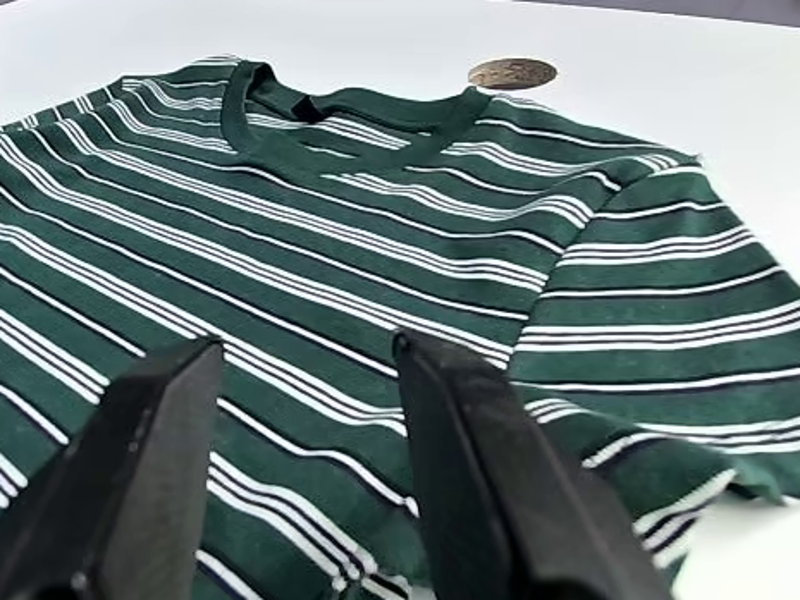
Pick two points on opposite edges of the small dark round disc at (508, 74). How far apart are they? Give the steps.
Actual size ~ 4.9 cm
Edge pixels: (468, 74), (556, 74)
Size in the image = 556 - 468 = 88 px
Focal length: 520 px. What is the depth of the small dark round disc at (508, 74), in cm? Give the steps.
Depth = focal length * actual size / size in the image = 520 * 4.9 / 88 = 29.0 cm
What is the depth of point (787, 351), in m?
0.15
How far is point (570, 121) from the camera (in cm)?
25.4
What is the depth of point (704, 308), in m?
0.17
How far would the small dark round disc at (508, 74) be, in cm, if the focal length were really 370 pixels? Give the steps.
Depth = focal length * actual size / size in the image = 370 * 4.9 / 88 = 20.6 cm
